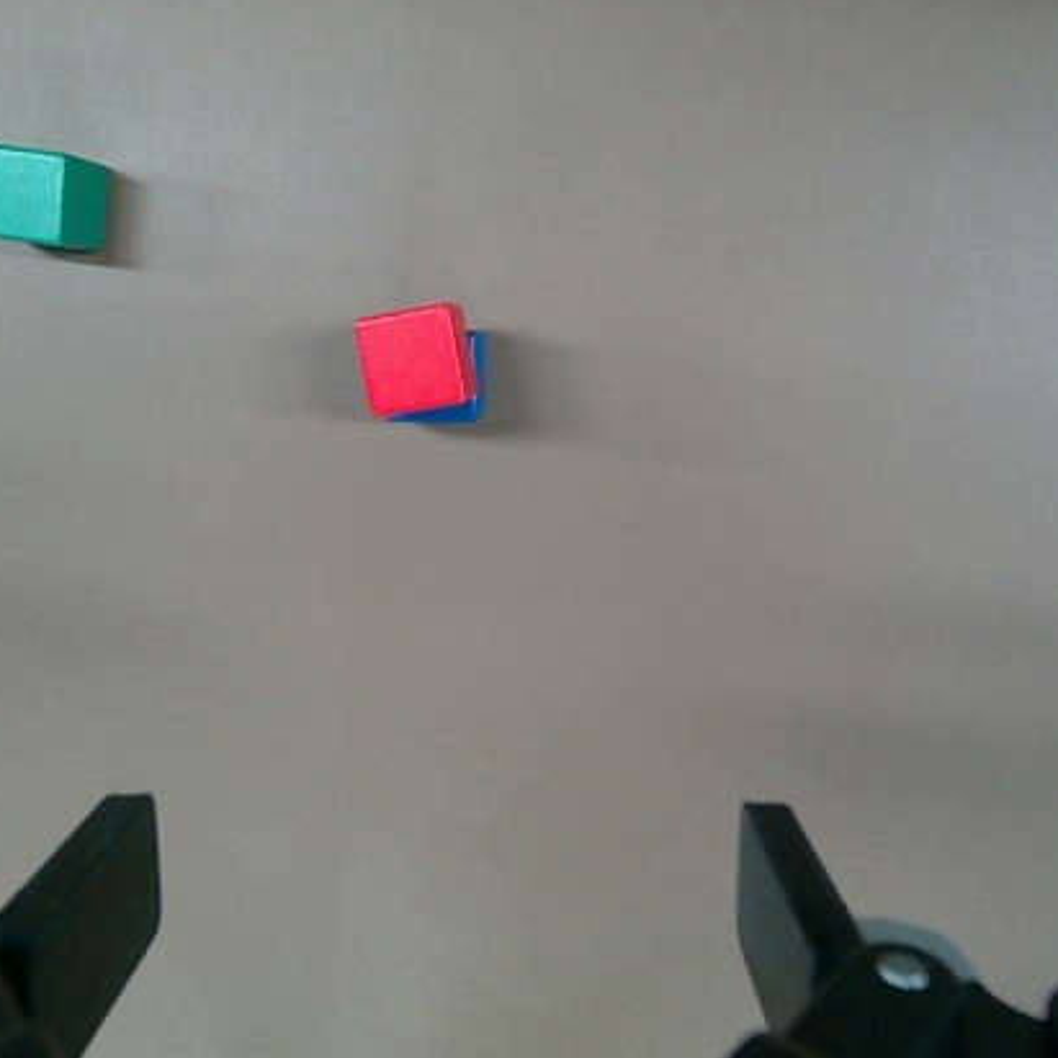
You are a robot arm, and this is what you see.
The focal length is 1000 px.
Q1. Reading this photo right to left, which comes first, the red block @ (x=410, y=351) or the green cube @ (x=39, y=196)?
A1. the red block

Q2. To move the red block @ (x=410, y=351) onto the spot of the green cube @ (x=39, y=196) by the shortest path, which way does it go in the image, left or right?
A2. left

